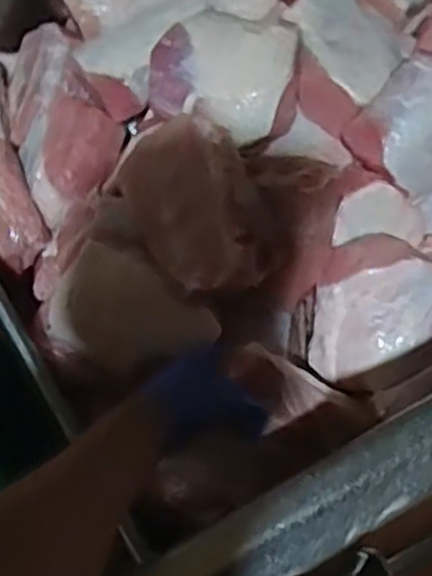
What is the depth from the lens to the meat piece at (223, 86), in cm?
69.7
